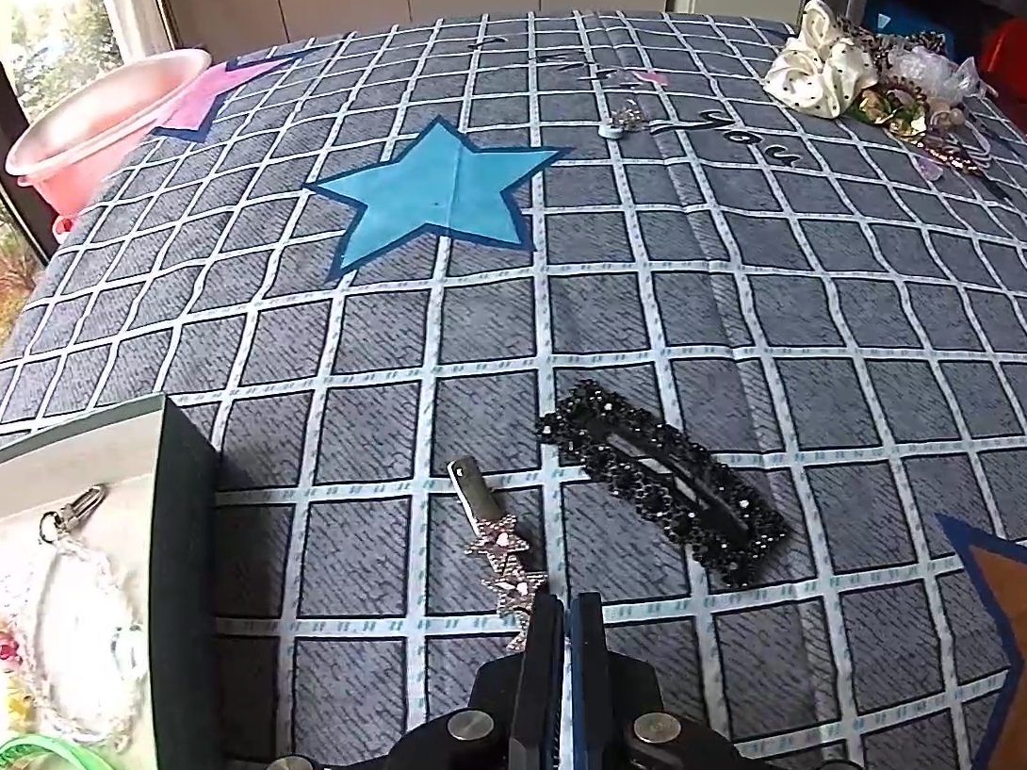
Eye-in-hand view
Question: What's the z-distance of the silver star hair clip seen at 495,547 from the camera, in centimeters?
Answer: Around 15.2 cm

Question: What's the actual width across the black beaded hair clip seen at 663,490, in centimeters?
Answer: Around 2.9 cm

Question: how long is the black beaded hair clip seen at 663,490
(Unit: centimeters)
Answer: Around 7.9 cm

